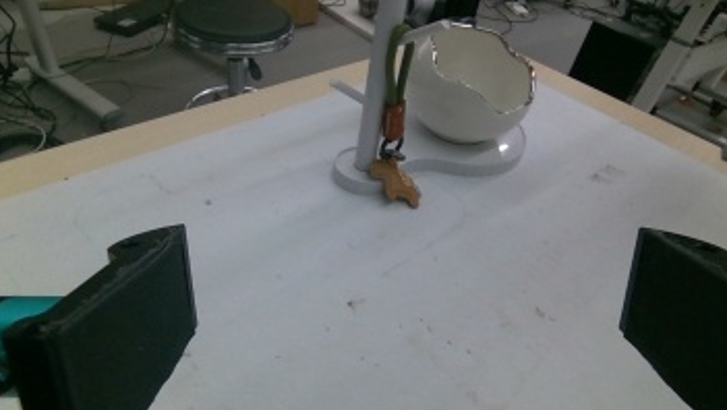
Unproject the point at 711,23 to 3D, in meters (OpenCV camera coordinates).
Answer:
(1.481, -0.771, 1.928)

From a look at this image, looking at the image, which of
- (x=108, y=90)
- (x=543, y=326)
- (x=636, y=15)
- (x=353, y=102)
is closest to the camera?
(x=543, y=326)

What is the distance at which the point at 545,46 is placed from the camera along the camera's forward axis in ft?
8.795

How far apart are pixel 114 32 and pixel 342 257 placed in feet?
7.119

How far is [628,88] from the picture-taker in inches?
77.22

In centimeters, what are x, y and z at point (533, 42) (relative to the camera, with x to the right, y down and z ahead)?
(101.3, -97.0, 270.9)

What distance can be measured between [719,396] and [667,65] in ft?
7.062

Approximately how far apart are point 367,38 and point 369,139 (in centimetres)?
218.8

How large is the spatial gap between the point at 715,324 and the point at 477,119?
0.386 meters

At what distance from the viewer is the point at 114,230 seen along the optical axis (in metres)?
0.349

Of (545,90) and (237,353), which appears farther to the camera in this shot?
(545,90)

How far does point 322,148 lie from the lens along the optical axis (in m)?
0.471

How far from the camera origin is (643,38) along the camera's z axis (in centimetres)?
186.8

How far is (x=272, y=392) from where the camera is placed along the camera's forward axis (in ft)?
0.889

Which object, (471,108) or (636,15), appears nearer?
(471,108)

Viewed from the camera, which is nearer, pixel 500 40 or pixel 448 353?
pixel 448 353

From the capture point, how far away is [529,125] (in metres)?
0.569

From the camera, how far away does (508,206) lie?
1.440ft

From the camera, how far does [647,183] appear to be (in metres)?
0.505

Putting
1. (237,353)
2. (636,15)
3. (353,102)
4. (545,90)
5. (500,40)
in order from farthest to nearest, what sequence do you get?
(636,15), (545,90), (353,102), (500,40), (237,353)

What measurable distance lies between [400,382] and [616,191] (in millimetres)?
341

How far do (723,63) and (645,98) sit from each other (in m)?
0.526

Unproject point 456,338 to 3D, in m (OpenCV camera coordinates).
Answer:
(0.066, 0.095, 0.317)
